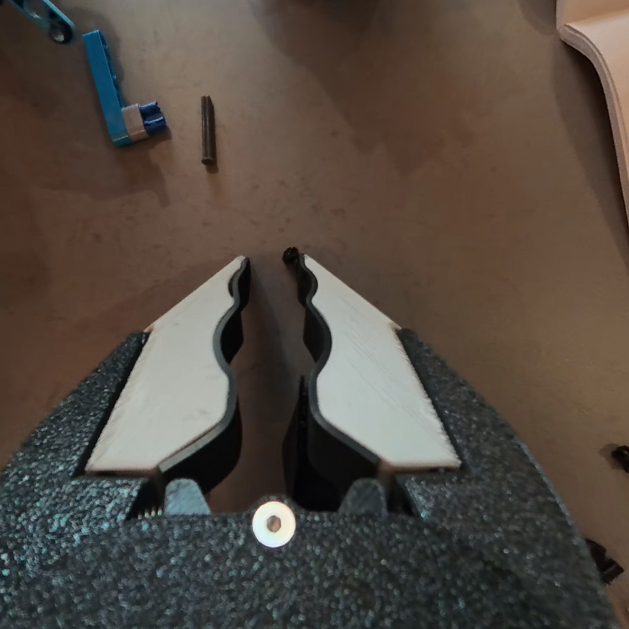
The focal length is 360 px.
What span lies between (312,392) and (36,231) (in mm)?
154

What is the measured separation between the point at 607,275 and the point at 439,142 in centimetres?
8.9

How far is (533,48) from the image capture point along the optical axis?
6.48 inches

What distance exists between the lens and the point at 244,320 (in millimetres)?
153

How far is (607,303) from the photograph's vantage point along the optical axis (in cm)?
16.2

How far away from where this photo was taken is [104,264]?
0.488 feet

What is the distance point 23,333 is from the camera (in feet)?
0.48

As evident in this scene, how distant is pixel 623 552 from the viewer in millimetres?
159

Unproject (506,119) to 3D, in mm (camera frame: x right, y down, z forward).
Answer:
(83, -87, 163)

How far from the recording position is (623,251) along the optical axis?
164mm

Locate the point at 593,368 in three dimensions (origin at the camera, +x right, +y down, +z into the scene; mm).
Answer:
(112, 21, 161)

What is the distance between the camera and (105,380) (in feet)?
0.25

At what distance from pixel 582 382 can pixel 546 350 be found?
18 mm

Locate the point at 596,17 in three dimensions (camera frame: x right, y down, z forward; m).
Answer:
(0.121, -0.131, 0.163)

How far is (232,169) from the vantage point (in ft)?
0.51

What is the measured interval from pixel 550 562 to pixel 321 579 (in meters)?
0.03

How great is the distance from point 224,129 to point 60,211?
8.4 cm

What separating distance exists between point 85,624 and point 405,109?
188mm
